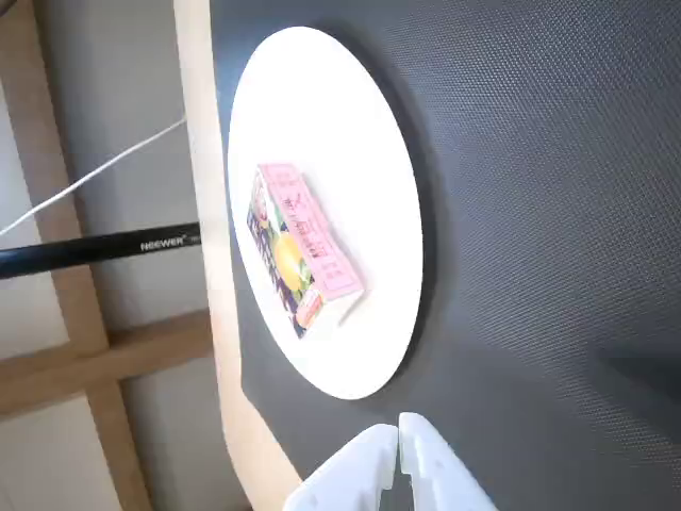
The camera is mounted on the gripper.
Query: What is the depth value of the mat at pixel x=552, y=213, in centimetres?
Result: 10.4 cm
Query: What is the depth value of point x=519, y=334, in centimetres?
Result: 12.0 cm
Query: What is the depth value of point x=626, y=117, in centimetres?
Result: 8.6 cm
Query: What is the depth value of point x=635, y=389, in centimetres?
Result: 9.9 cm
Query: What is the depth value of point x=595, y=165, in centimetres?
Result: 9.4 cm
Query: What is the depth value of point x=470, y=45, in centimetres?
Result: 10.9 cm
